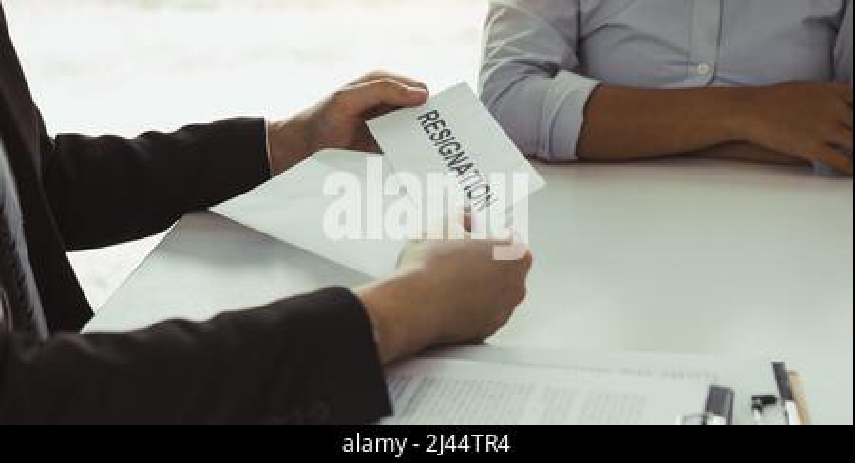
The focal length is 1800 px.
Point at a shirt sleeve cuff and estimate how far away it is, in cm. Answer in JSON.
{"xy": [565, 116], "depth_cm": 165.6}
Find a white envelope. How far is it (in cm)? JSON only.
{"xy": [308, 209], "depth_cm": 144.6}
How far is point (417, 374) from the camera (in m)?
1.251
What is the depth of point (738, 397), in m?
1.204
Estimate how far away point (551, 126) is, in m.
1.657
